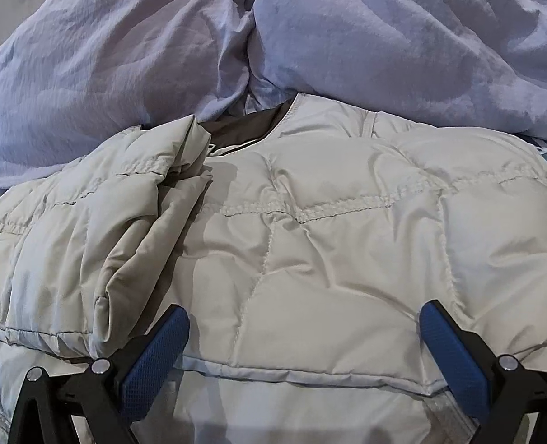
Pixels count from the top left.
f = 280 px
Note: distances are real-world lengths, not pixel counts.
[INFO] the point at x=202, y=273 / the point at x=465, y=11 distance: 13.4 inches
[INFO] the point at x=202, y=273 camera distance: 5.2 inches
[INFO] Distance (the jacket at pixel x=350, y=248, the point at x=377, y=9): 9.4 inches
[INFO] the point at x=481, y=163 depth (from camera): 5.1 inches
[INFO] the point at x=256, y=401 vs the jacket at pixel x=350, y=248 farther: the jacket at pixel x=350, y=248
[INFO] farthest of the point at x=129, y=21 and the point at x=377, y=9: the point at x=129, y=21
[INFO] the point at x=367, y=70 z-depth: 9.4 inches
